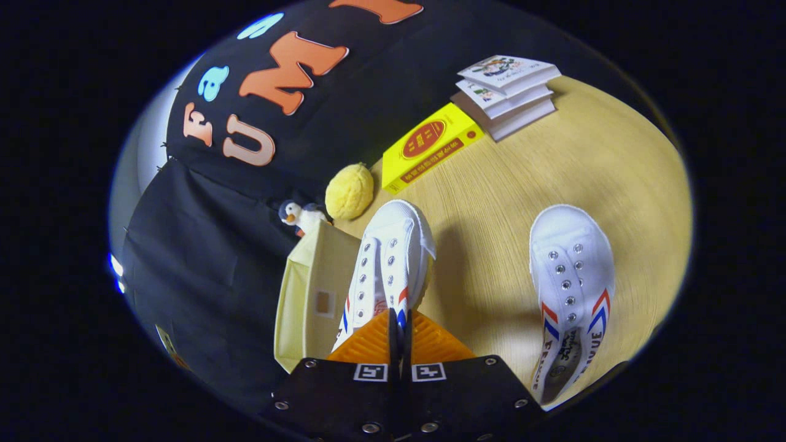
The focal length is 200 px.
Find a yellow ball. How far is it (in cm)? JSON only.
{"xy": [350, 186], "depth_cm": 50.3}
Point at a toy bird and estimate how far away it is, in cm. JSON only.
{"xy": [304, 217], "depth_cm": 69.7}
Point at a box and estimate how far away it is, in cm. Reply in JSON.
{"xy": [446, 132], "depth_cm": 37.3}
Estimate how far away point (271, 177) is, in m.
0.880
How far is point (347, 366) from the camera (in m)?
0.064
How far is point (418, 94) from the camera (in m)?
0.512
